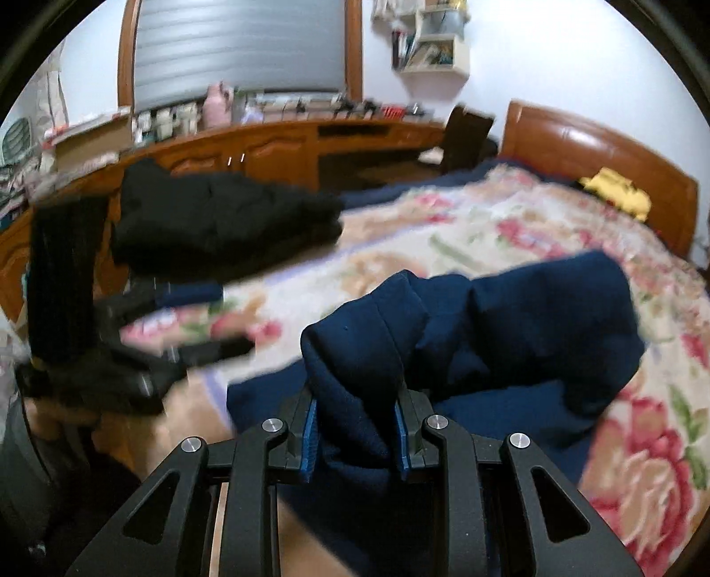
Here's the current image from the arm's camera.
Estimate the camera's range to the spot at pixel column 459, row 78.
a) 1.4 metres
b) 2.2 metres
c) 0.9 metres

a

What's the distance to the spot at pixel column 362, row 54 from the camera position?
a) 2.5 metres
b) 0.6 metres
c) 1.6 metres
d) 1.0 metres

c

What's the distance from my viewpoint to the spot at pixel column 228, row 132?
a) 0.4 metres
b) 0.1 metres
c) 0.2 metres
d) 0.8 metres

d

